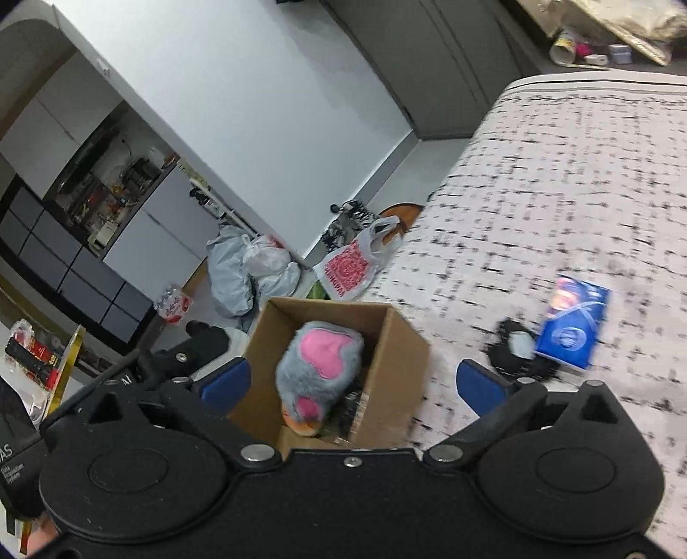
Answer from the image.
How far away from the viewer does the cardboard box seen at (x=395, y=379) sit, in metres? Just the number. 0.246
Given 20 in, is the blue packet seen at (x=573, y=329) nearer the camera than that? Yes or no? yes
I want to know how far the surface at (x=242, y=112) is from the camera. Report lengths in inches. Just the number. 42.1
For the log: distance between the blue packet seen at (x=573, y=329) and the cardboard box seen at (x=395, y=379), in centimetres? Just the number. 15.3
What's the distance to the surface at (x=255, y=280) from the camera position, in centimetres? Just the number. 141.2
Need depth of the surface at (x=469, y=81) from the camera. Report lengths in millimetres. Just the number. 1088
